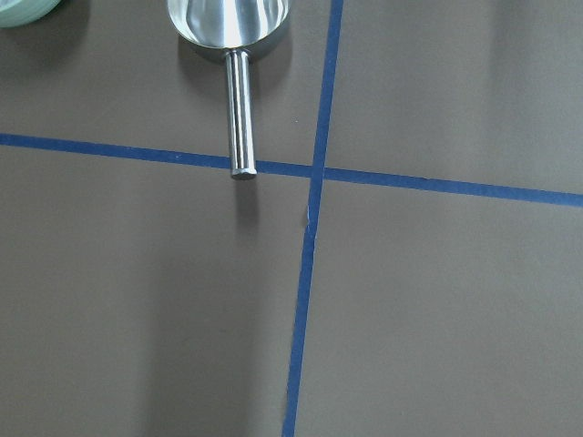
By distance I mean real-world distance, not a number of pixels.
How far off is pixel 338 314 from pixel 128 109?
9.67 inches

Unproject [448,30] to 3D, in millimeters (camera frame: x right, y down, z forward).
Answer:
(131, -157, 354)

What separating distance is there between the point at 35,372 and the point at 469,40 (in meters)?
0.455

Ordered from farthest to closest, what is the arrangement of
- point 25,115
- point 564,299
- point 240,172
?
point 25,115 → point 564,299 → point 240,172

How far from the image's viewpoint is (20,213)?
1.166 feet

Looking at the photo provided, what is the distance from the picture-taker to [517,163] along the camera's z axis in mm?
346

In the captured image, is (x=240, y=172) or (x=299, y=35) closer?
(x=240, y=172)

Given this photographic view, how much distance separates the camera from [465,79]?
351 mm

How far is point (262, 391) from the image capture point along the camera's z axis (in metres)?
0.340

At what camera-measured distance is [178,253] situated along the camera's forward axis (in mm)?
349

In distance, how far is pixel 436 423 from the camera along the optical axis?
33.5cm

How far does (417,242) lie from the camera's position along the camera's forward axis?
13.54 inches

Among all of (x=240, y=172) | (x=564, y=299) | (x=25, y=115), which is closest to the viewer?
(x=240, y=172)

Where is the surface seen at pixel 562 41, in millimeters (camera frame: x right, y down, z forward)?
(226, -147, 350)

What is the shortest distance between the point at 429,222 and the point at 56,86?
33.6cm

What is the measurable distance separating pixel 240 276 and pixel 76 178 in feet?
0.533

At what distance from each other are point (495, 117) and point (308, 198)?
0.168 m

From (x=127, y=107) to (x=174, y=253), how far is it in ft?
0.428

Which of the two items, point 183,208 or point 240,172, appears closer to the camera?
point 240,172

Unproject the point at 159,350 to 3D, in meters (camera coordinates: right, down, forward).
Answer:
(-0.109, 0.109, 0.345)

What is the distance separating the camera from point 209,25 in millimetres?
336

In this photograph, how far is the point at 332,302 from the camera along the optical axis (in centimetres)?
34.3

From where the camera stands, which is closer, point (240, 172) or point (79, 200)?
point (240, 172)
